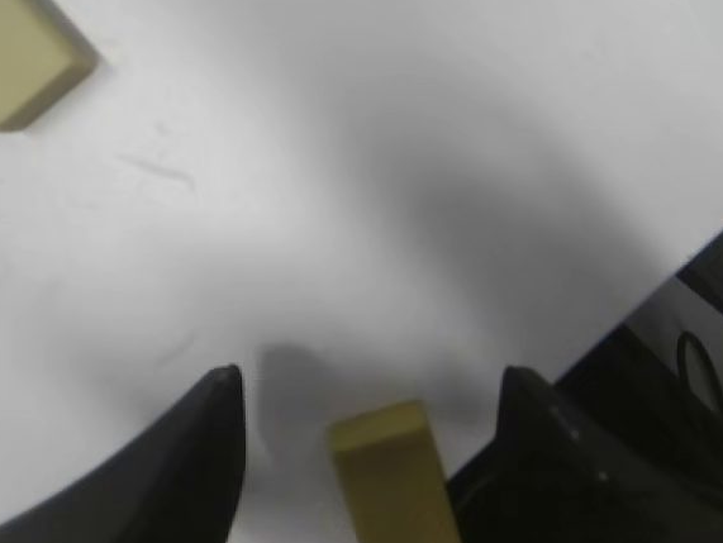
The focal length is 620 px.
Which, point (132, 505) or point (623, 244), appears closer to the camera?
point (132, 505)

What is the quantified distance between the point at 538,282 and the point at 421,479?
0.05 metres

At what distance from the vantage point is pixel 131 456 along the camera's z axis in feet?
0.28

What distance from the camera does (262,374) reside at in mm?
140

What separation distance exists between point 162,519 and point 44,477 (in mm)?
80

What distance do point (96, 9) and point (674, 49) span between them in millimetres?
117

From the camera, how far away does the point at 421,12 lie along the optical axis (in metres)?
0.12

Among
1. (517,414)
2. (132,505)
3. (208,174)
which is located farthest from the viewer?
(208,174)

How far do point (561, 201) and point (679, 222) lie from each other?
0.03m

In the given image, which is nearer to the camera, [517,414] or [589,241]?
[517,414]

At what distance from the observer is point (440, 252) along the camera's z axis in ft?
0.45

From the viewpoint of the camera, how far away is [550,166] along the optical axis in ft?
0.44

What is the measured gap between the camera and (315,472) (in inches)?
5.73

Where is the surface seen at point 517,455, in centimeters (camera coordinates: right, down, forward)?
(2.6, 3.1, 10.8)

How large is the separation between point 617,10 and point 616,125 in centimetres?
2.3

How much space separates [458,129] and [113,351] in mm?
88

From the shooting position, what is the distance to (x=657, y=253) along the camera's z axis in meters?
0.14

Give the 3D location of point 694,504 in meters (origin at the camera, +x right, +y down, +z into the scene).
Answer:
(0.039, 0.027, 0.076)

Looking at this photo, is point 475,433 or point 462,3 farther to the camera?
point 475,433

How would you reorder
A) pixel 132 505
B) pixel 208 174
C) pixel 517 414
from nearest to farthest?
1. pixel 132 505
2. pixel 517 414
3. pixel 208 174

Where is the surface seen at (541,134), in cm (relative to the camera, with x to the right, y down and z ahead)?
(3.8, -2.9, 13.1)

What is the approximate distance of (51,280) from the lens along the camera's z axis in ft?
0.43

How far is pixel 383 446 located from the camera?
13.4cm
